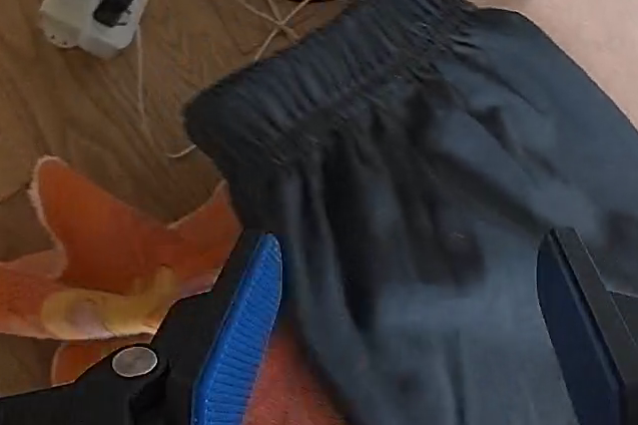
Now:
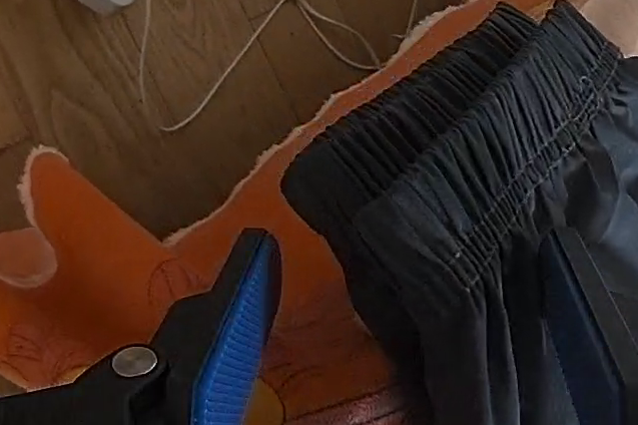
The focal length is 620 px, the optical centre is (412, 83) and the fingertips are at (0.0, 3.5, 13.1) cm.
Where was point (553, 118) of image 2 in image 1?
[386, 53]
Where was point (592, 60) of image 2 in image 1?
[433, 11]
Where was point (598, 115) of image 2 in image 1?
[439, 53]
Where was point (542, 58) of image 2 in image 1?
[376, 10]
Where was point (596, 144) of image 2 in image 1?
[435, 75]
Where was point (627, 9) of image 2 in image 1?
out of view
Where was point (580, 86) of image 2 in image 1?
[417, 30]
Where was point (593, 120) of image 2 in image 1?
[433, 57]
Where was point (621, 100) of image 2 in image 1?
[466, 42]
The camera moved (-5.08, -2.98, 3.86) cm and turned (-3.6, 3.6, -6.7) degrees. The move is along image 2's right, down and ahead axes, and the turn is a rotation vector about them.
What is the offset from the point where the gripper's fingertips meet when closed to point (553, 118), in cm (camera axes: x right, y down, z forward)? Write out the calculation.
Match in image 1: (386, 53)
Lens distortion: small
Corrected for the turn = (386, 53) rotated by (3.6, -3.6, 6.7) degrees = (353, 8)
Parallax in x = 353 - 553 = -200 px
Pixels from centre = 353 - 412 = -59 px
Depth = (focal length * move right - pixels from centre * move ahead) / parallax = (620 * (-5.08) - (-59) * 3.86) / (-200) = (-3149.6 - (-227.74)) / (-200) = -2921.86 / (-200) = 14.6 cm
Right of the camera = (x - centre x) * depth / focal length = (553 - 412) * 14.6 / 620 = 3.3 cm
Down from the camera = (y - centre y) * depth / focal length = (118 - 83) * 14.6 / 620 = 0.8 cm
From the fingertips = (right, down, depth) - fingertips = (3.3, 0.8, 14.6) - (0.0, 3.5, 13.1) = (3.3, -2.7, 1.5) cm
Would the fingertips close on that exact spot? no
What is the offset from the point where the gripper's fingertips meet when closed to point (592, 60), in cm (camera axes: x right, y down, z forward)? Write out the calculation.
Match in image 1: (433, 11)
Lens distortion: small
Corrected for the turn = (433, 11) rotated by (3.6, -3.6, 6.7) degrees = (405, -28)
Parallax in x = 405 - 592 = -187 px
Pixels from centre = 405 - 412 = -7 px
Depth = (focal length * move right - pixels from centre * move ahead) / parallax = (620 * (-5.08) - (-7) * 3.86) / (-187) = (-3149.6 - (-27.02)) / (-187) = -3122.58 / (-187) = 16.7 cm
Right of the camera ~ 5.0 cm
Down from the camera ~ -0.6 cm
From the fingertips = (right, down, depth) - fingertips = (5.0, -0.6, 16.7) - (0.0, 3.5, 13.1) = (5.0, -4.1, 3.6) cm
Would the fingertips close on that exact spot? no
